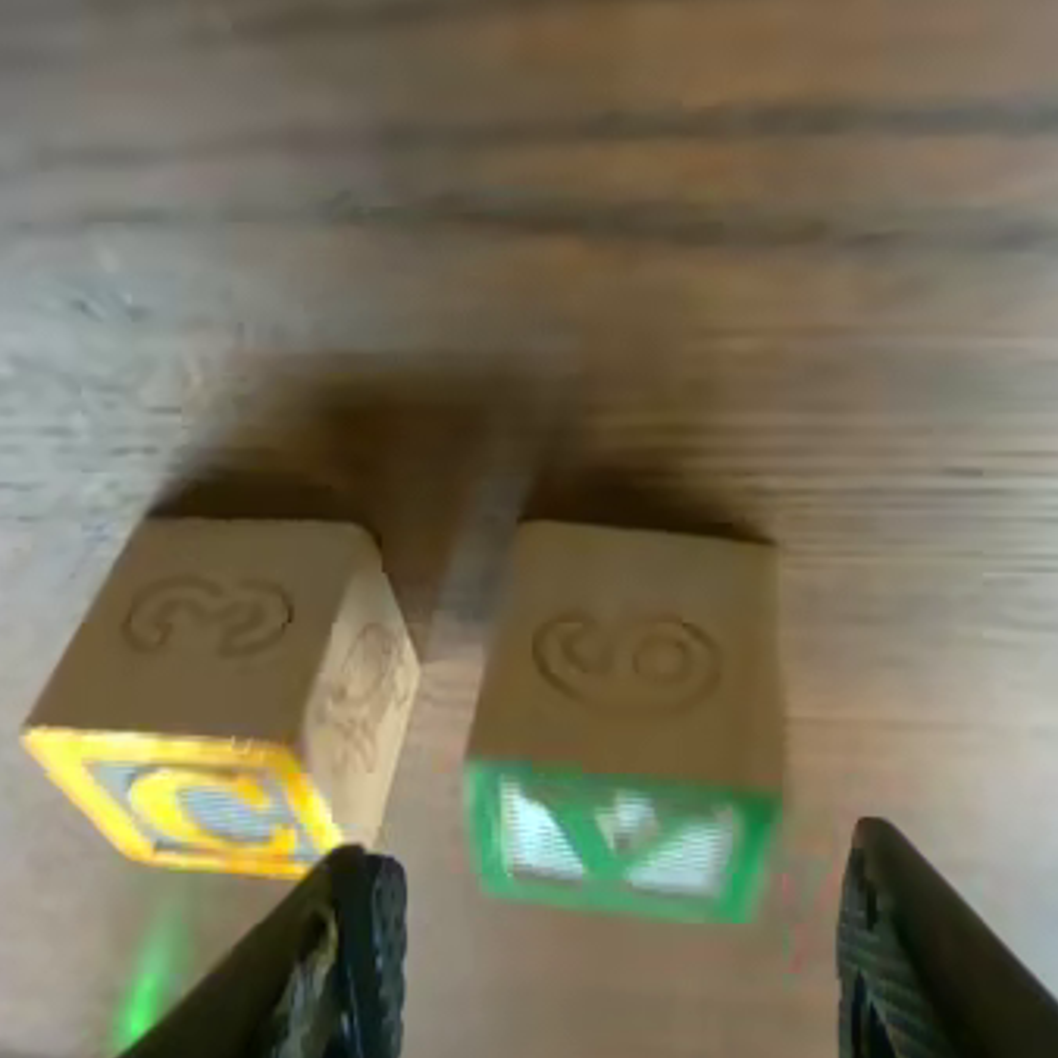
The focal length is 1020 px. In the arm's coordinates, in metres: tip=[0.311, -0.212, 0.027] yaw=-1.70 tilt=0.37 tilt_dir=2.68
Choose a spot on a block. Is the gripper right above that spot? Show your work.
Block: at (217, 724)
Going straight down, the gripper lands at: (580, 856)
Offset right in the picture ≈ -0.036 m
Offset up in the picture ≈ 0.010 m
Picture right, in the arm's axes = (cos(yaw), sin(yaw)) = (cos(-1.70), sin(-1.70)) = (-0.129, -0.992)
Picture up, in the arm's axes = (-sin(yaw), cos(yaw)) = (0.992, -0.129)
Move = offset right × picture right + offset up × picture up = -0.036 × (-0.129, -0.992) + 0.010 × (0.992, -0.129) = (0.015, 0.034) m
Target = tip + move = (0.311, -0.212) + (0.015, 0.034) = (0.326, -0.178) m
Distance to move = √(0.015² + 0.034²) = 0.037 m
Lined up (within 0.02 m)? 0.037 ≥ 0.02, so no
